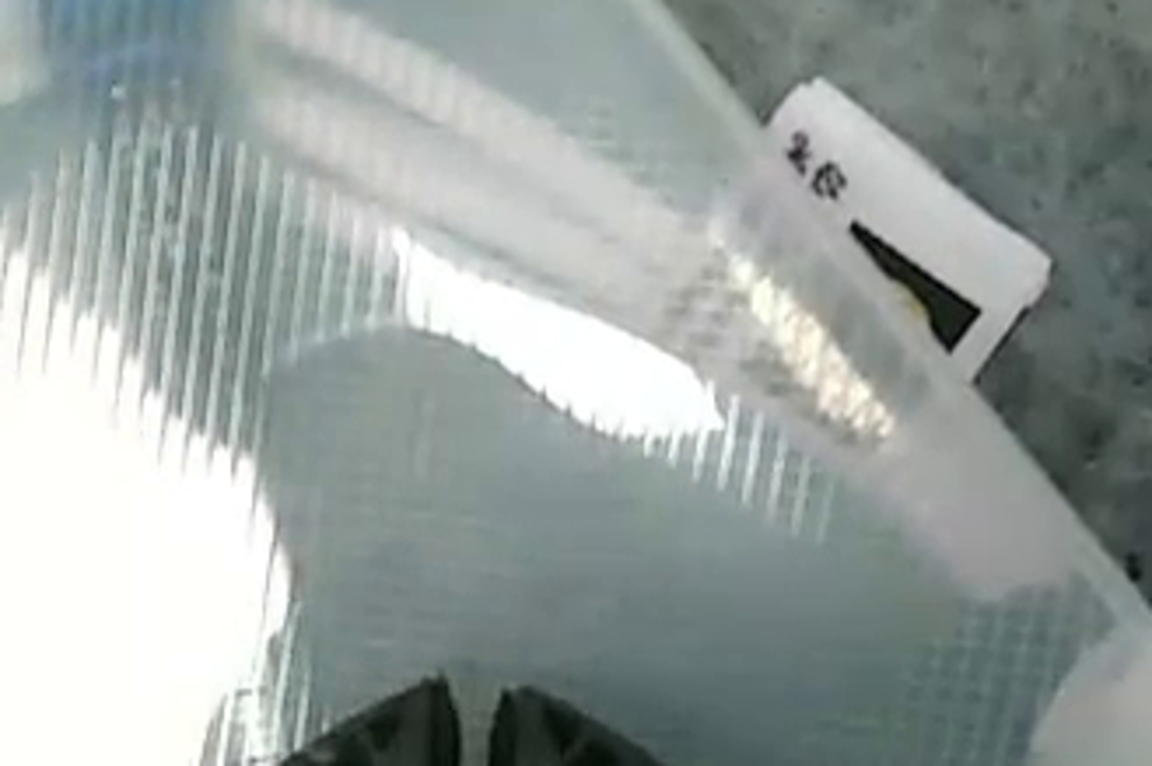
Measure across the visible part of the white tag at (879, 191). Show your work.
Actual size: about 3.3 cm
Opposite edges: (785, 97), (1013, 324)
Apparent size = sqrt((1013 - 785)^2 + (324 - 97)^2) = 322 px
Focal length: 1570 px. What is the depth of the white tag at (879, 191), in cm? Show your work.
Distance = focal length * actual size / apparent size = 1570 * 3.3 / 322 = 16.1 cm
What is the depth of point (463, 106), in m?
0.147
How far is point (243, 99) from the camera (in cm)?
14.8
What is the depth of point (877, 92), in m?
0.164
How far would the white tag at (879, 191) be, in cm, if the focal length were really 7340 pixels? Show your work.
Distance = focal length * actual size / apparent size = 7340 * 3.3 / 322 = 75.2 cm
